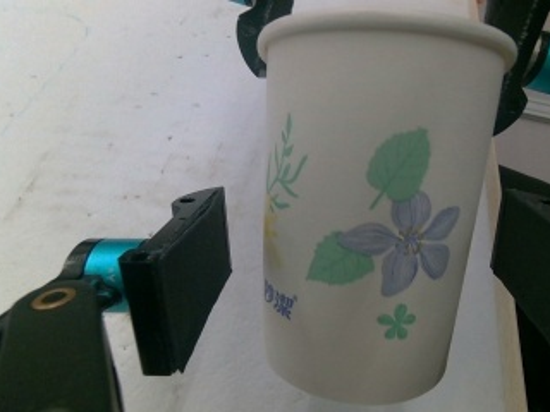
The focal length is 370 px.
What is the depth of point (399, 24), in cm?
6.8
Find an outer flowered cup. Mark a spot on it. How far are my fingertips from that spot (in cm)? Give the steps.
Where the fingertips would meet: at (360, 230), depth ≈ 11.4 cm
Outer flowered cup: at (385, 78), depth ≈ 7.0 cm
Ahead = object depth - fingertip depth = 7.0 - 11.4 = -4.4 cm
Right of the fingertips ≈ 0.1 cm
Down from the fingertips ≈ -3.2 cm
Straight-line distance = sqrt(ahead^2 + right^2 + down^2) = sqrt((-4.4)^2 + 0.1^2 + (-3.2)^2) = 5.4 cm
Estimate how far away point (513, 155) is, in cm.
102.2
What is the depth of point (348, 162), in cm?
7.4
